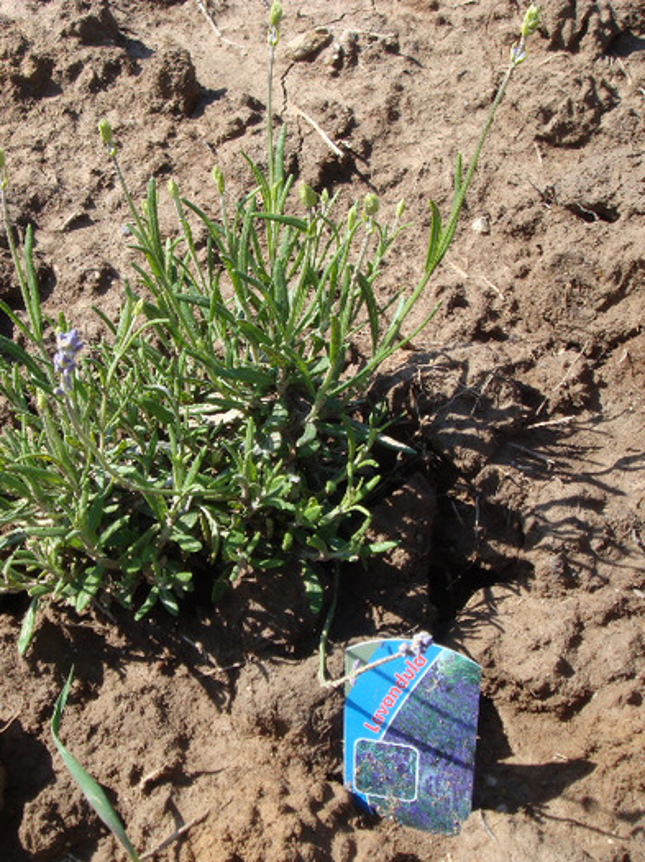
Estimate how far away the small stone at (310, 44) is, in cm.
100.1
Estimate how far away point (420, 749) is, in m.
0.614
